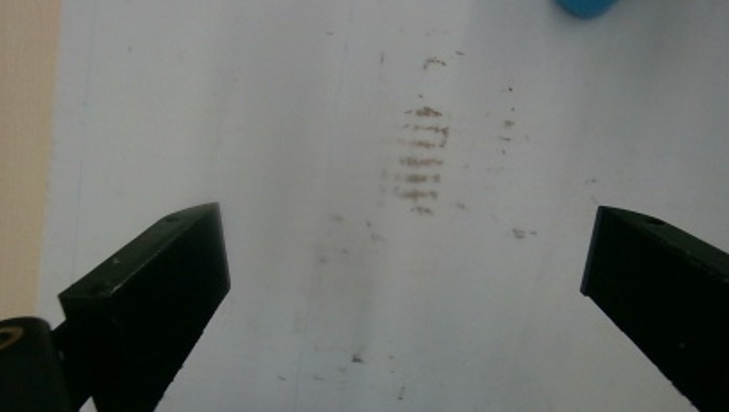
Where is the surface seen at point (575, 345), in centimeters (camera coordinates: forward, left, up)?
(26.7, -14.8, -9.8)

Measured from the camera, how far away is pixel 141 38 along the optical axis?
0.27m

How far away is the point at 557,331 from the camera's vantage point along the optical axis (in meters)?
0.27

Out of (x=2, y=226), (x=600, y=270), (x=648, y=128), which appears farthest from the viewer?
(x=2, y=226)

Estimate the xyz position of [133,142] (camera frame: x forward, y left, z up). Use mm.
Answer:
(276, 166, 45)

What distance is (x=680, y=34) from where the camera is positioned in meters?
0.25

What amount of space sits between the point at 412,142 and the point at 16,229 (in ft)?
1.03

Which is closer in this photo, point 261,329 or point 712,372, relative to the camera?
point 712,372

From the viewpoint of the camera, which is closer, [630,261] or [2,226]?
[630,261]

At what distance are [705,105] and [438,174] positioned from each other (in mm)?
178

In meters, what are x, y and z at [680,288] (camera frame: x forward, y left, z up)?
(0.066, -0.054, -0.014)

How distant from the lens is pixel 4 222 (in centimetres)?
30.3

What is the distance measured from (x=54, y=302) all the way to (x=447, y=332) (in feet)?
0.97

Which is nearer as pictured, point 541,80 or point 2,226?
point 541,80

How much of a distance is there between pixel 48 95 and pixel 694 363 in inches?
15.10

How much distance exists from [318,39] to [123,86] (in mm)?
143

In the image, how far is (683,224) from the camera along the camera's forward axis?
25.6cm

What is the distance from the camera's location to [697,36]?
0.808 feet

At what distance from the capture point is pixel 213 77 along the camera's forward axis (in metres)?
0.27

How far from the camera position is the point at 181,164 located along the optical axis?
0.901 ft

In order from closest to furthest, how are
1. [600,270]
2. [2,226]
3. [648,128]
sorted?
[600,270]
[648,128]
[2,226]

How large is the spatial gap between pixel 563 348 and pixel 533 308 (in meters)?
0.04

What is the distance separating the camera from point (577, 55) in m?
0.25
